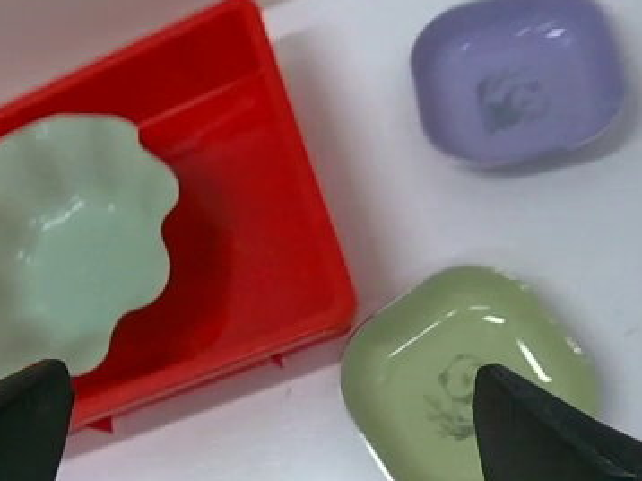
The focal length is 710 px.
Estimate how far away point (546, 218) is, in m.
0.50
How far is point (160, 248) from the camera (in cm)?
51.3
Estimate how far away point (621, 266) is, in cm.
47.5
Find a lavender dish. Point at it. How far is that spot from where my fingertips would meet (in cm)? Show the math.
Where the fingertips would meet: at (267, 380), depth ≈ 14.9 cm
Lavender dish: at (517, 74), depth ≈ 54.3 cm
Ahead = object depth - fingertip depth = 54.3 - 14.9 = 39.4 cm
Right of the fingertips ≈ 17.8 cm
Down from the fingertips ≈ -18.5 cm
Distance = √(ahead² + right² + down²) = √(39.4² + 17.8² + (-18.5)²) = 47.0 cm
